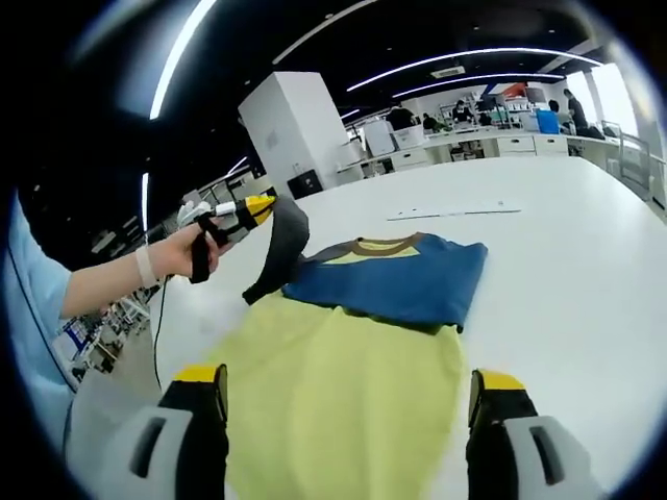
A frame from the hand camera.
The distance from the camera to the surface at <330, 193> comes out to one thousand one hundred thirteen millimetres.
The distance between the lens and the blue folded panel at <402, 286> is two hundred fifty-three millimetres.
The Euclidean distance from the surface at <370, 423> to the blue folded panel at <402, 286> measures one hundred fifty-nine millimetres.
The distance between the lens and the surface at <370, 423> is one hundred thirty-three millimetres.
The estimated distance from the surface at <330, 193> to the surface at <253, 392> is one thousand fifty-six millimetres.
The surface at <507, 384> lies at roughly sixty-eight millimetres from the camera.
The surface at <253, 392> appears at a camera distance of one hundred ninety-seven millimetres.
